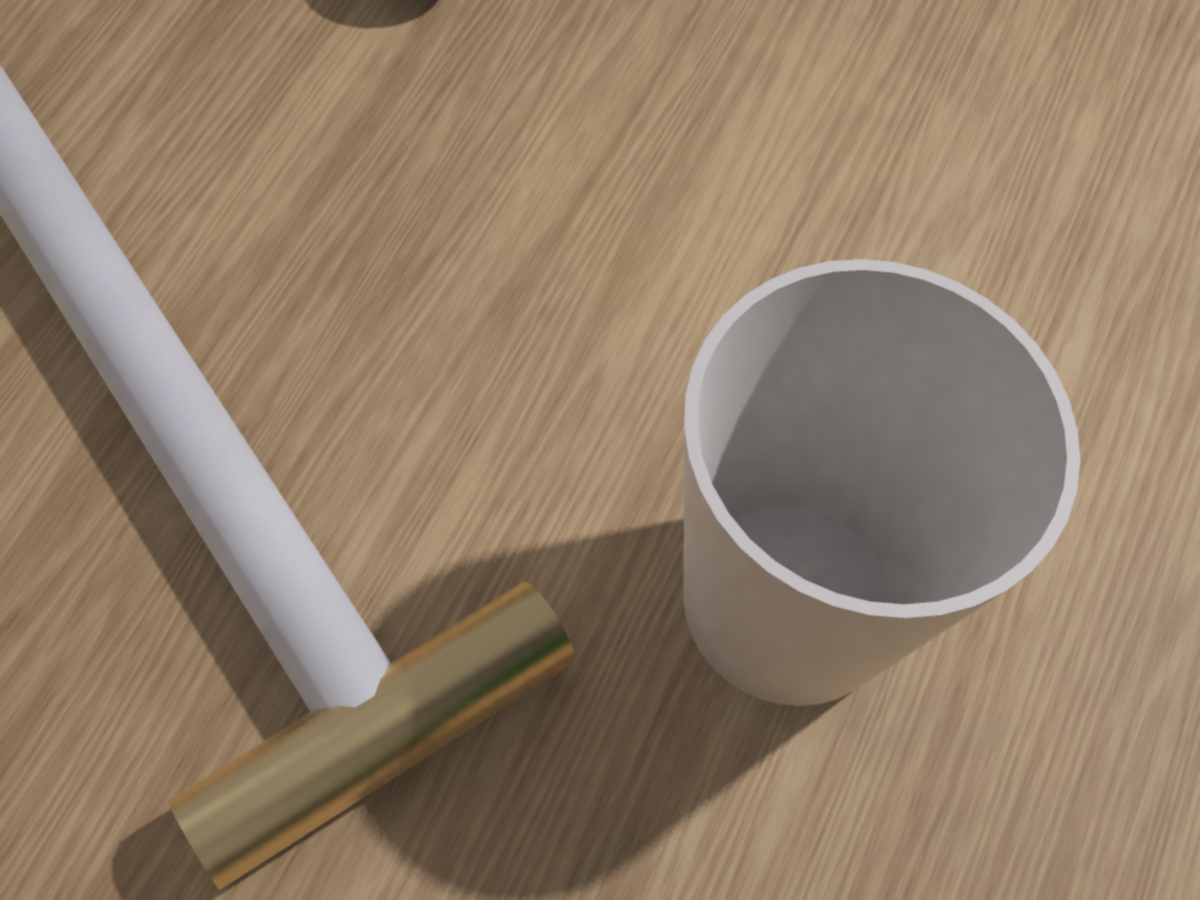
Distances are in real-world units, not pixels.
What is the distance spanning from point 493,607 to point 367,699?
42 mm

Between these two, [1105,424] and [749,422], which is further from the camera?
[1105,424]

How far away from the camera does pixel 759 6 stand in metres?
0.544

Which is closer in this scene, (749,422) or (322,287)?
(749,422)

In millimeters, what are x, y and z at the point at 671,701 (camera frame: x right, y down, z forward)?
(20, 71, 429)

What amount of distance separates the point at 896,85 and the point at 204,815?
0.337 meters

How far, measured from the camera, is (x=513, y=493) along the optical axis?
1.487 ft

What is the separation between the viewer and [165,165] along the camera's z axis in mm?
496

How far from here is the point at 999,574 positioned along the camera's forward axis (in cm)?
34.5

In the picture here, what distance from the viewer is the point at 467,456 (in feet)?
1.501

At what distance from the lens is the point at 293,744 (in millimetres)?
390

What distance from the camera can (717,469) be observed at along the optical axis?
1.343 ft

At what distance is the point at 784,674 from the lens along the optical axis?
1.294 ft

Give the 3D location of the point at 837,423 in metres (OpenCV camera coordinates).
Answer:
(0.065, -0.007, 0.416)

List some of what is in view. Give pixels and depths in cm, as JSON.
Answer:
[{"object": "cup", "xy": [862, 473], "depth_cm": 43.0}]

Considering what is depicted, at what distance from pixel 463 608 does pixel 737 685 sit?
0.082 metres

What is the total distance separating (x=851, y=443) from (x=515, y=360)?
0.113m

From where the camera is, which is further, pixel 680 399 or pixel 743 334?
pixel 680 399
